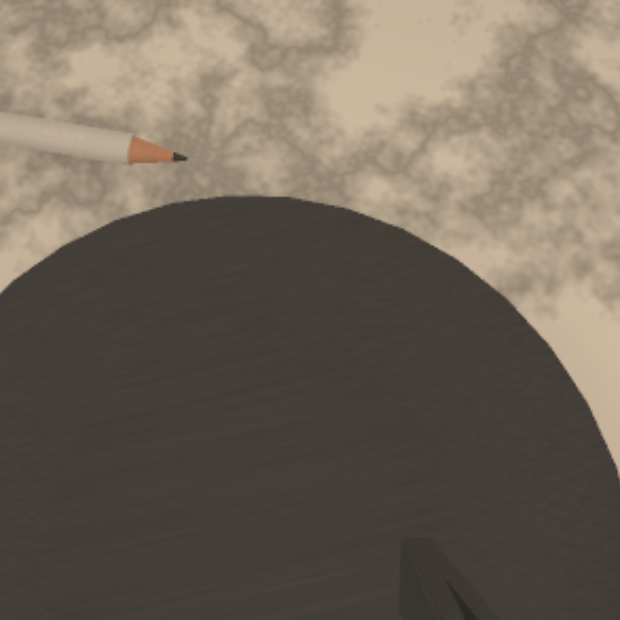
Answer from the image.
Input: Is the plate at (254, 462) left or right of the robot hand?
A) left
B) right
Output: B
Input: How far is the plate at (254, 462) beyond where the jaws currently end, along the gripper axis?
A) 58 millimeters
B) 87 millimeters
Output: B
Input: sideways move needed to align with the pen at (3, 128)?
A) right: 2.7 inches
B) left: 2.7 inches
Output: B
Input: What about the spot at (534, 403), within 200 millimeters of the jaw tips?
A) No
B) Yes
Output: B
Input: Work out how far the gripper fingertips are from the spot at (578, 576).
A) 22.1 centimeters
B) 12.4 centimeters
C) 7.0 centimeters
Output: B
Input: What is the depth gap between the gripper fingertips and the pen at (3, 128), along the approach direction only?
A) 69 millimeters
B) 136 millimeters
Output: B
